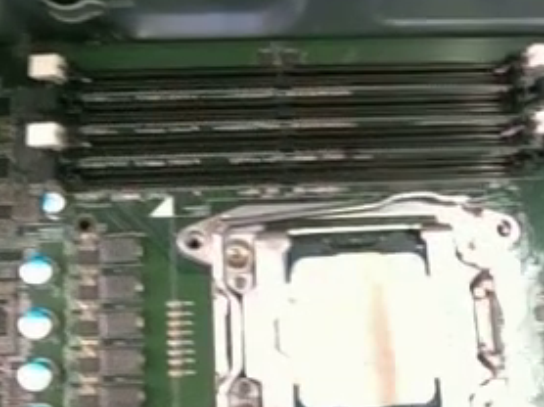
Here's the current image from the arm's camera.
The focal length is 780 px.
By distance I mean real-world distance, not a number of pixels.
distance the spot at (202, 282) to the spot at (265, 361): 1.2in
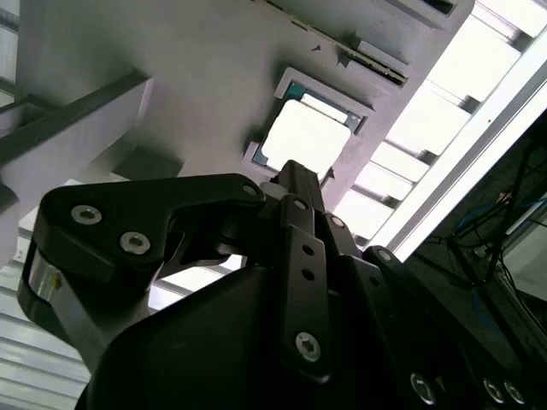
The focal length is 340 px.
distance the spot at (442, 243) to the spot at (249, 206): 50.1in
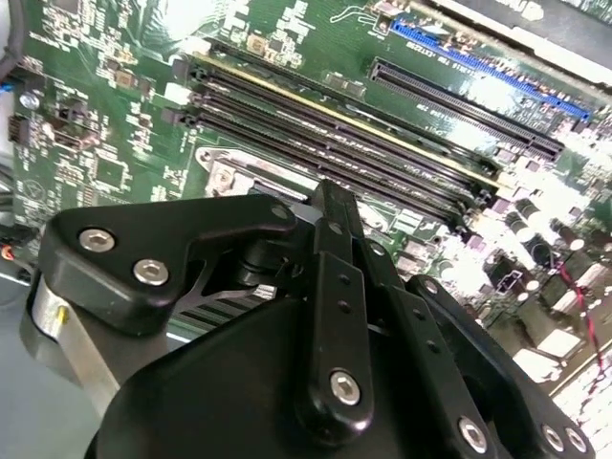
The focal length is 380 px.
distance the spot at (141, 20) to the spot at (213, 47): 1.5in
